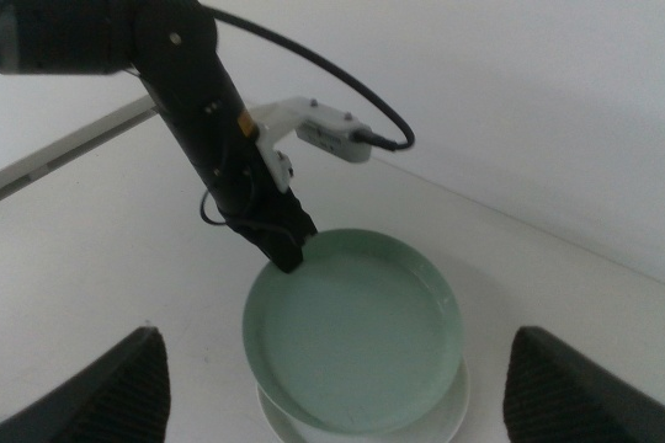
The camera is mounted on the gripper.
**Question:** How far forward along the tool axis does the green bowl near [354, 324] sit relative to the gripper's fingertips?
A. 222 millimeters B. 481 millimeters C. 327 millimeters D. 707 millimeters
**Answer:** C

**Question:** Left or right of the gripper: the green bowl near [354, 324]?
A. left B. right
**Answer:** B

